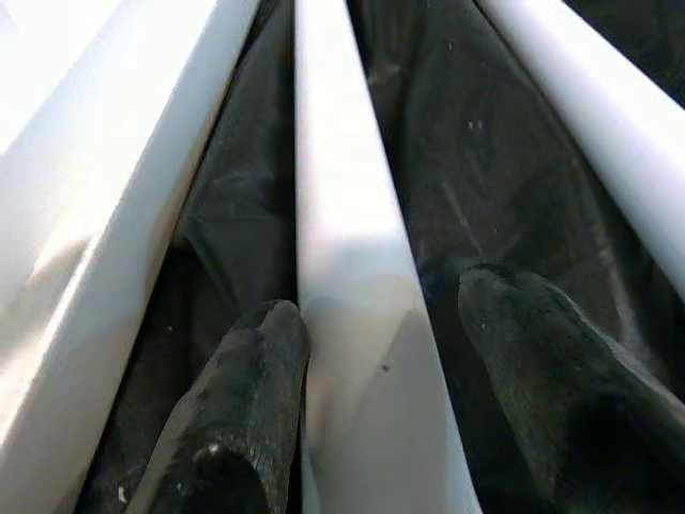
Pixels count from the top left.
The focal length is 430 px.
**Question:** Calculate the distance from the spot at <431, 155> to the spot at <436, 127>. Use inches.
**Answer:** 0.5 inches

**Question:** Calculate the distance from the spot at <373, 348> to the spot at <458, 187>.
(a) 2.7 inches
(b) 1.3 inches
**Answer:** a

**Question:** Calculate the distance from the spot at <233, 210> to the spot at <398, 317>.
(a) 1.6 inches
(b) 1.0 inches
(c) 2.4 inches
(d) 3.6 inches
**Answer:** c

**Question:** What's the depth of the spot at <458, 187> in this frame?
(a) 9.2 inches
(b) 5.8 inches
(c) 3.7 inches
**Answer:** b

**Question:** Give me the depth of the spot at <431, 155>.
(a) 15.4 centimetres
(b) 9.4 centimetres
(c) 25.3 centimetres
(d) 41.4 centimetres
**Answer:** a

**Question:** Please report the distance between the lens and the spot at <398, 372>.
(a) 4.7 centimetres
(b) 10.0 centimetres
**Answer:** b

